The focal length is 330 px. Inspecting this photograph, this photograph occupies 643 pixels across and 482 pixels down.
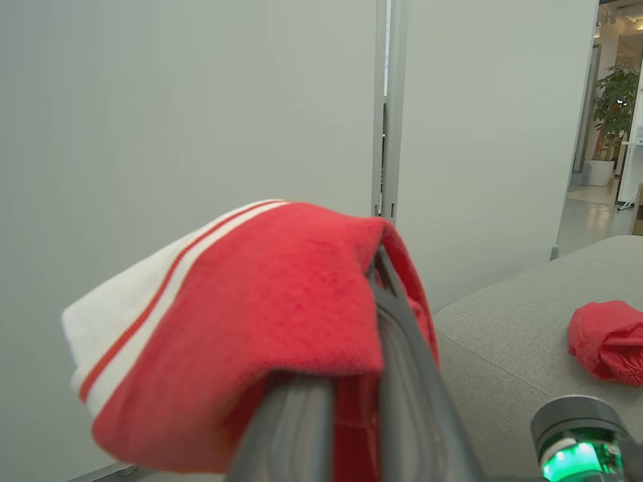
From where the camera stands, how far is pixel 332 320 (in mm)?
63

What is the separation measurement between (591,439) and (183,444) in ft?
0.542

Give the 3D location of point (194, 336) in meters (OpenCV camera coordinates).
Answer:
(-0.026, 0.020, 0.071)

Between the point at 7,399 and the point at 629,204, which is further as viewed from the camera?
the point at 629,204

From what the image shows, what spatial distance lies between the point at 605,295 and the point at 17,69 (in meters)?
1.004

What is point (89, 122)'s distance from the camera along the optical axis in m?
0.465

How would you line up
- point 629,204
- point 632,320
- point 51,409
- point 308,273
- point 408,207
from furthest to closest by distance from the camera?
point 629,204 > point 408,207 > point 51,409 > point 632,320 > point 308,273

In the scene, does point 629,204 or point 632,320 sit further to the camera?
point 629,204

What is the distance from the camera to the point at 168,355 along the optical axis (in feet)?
0.246

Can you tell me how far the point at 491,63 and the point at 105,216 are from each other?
0.981 m

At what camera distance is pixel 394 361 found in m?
0.064

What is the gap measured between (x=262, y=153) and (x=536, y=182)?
101.9 centimetres

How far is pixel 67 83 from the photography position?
44.0 centimetres

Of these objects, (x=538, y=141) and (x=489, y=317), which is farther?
(x=538, y=141)

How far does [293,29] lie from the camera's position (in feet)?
1.874

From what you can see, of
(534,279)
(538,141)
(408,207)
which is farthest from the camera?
(538,141)

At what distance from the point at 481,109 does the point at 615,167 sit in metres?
4.437

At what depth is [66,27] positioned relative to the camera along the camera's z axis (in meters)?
0.421

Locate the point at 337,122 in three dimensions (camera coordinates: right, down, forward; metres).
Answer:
(0.035, -0.246, 0.669)

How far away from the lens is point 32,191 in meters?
0.456

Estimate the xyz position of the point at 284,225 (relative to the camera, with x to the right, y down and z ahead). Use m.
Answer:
(-0.009, -0.004, 0.082)

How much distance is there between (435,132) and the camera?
2.678ft

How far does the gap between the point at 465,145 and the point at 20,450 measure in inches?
44.48
